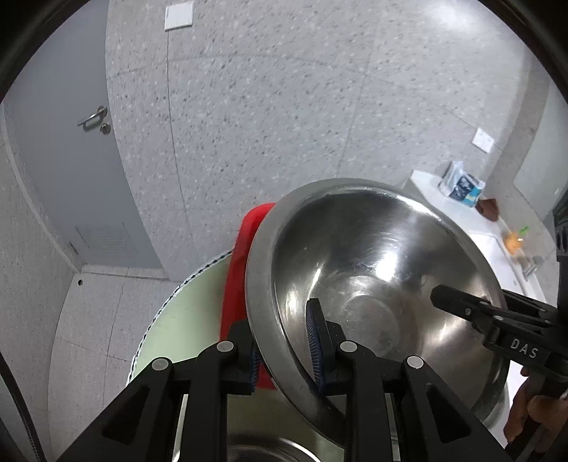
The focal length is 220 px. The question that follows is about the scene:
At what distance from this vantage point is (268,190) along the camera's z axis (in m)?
0.909

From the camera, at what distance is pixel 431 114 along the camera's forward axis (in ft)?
2.081

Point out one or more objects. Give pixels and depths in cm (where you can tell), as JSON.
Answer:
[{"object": "speckled grey floor", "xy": [284, 124], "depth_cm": 69.3}, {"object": "grey door", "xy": [71, 160]}, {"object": "large round stainless-steel bowl", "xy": [376, 270], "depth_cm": 18.1}]

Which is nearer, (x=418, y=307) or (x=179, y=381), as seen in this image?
(x=179, y=381)

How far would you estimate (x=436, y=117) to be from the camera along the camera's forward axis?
0.639 metres

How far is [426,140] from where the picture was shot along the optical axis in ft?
2.407

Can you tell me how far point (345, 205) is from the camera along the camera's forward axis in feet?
0.535

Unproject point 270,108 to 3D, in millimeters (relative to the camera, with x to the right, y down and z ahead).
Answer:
(-52, -460, 639)

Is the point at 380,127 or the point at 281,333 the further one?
the point at 380,127

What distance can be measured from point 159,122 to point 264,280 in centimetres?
80.7

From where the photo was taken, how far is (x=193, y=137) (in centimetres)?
68.1

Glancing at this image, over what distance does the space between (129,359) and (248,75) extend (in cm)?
151.2

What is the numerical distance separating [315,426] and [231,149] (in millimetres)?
828

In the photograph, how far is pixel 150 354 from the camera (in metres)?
0.148

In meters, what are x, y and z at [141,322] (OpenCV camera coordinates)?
(-0.911, 0.480, 1.131)

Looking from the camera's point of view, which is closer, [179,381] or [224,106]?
[179,381]

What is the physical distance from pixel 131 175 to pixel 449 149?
1423 millimetres

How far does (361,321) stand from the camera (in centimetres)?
16.3
